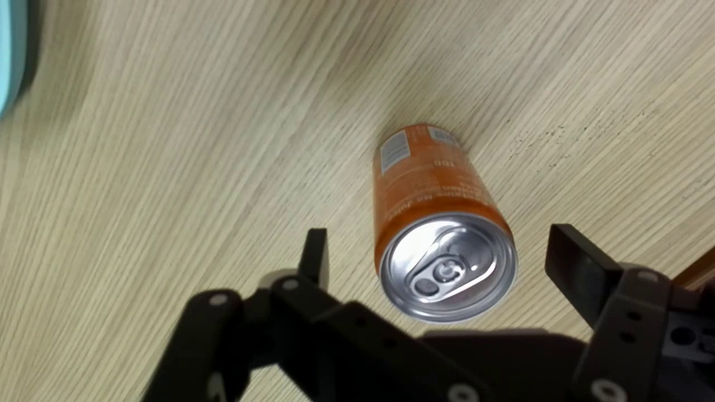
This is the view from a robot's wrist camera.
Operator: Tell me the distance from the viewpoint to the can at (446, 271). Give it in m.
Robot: It's about 0.16 m away.
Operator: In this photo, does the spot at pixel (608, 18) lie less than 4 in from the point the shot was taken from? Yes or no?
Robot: No.
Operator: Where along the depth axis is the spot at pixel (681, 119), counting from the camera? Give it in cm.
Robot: About 23 cm.
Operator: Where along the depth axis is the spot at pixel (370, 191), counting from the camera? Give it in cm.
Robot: Roughly 26 cm.
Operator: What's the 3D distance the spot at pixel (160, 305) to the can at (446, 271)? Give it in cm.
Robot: 24 cm
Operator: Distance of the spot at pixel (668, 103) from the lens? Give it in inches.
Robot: Roughly 9 in from the viewpoint.
